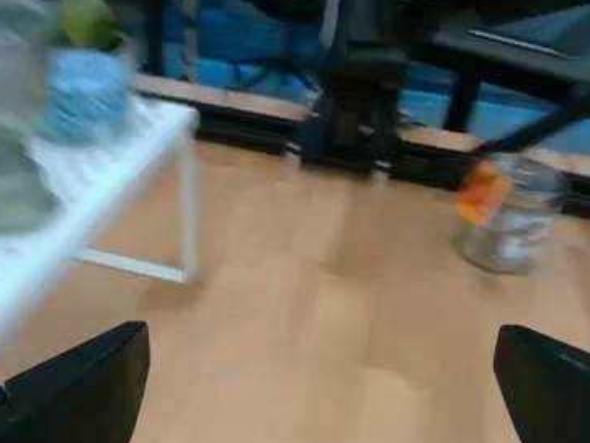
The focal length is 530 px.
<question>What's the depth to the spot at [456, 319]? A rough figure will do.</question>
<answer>Approximately 0.46 metres.</answer>
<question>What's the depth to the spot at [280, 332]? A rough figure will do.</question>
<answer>Approximately 0.42 metres.</answer>
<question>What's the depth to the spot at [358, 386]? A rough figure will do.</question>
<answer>Approximately 0.39 metres.</answer>
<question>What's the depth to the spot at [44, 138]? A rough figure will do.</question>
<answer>Approximately 0.32 metres.</answer>
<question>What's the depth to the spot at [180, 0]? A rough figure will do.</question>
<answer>Approximately 2.60 metres.</answer>
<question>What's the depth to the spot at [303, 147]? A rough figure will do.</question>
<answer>Approximately 0.66 metres.</answer>
